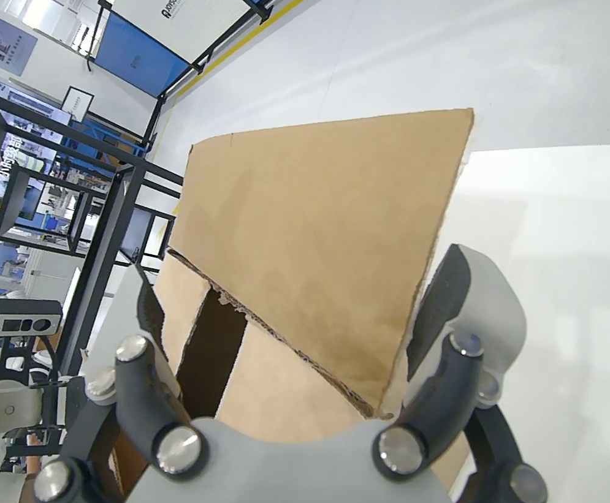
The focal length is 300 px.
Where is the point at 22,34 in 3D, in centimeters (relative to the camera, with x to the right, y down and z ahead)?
(-314.0, -240.1, 287.3)

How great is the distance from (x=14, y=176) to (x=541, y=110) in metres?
2.008

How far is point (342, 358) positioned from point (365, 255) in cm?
4.4

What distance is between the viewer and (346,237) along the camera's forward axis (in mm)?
132

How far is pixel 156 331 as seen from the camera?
9.1 centimetres

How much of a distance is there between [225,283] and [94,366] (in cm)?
12.6

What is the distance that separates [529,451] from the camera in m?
0.195

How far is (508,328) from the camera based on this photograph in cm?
7.4

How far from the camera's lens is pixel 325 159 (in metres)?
0.149

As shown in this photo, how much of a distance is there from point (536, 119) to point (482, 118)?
137 millimetres

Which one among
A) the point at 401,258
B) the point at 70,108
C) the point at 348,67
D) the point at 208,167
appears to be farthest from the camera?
the point at 70,108

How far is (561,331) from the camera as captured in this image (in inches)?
7.75

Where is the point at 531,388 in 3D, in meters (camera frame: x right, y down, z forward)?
(0.155, 0.096, 0.202)

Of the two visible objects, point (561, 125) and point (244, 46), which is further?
point (244, 46)

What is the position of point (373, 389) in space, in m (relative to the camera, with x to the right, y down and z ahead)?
(0.025, 0.053, 0.114)

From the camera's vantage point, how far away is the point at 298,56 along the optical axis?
64.02 inches

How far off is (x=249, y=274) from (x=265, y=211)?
1.58 inches

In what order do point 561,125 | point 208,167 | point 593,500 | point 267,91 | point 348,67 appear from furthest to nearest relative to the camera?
point 267,91 > point 348,67 > point 561,125 > point 208,167 > point 593,500

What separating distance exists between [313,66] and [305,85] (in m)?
0.110

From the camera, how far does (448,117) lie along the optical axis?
0.107 m

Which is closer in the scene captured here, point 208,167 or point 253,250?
point 253,250

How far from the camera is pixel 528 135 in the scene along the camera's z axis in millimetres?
720

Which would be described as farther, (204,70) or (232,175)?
(204,70)
